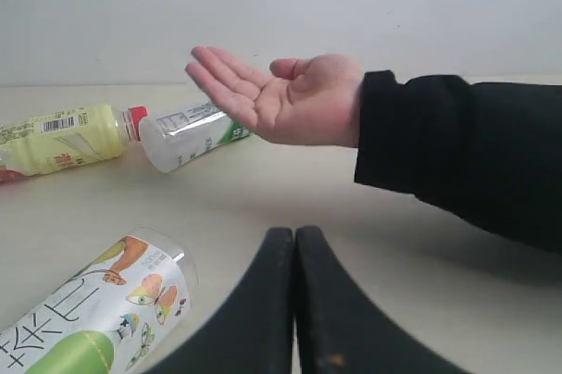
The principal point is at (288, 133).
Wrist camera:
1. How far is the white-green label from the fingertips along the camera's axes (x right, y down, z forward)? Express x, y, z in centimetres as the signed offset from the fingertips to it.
(-10.7, -3.3, 36.7)
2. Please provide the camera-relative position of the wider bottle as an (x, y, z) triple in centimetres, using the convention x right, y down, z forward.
(-11.4, 10.6, 27.4)
